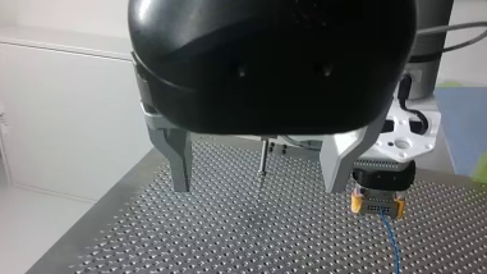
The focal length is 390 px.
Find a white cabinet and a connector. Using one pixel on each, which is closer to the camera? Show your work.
White cabinet: at (63, 120), depth: about 163.7 cm
Connector: at (377, 204), depth: about 51.0 cm
Comparison: 51.0 < 163.7
Closer to the camera: connector
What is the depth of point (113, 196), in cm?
68.4
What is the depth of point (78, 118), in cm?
161.0
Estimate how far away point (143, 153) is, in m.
1.613
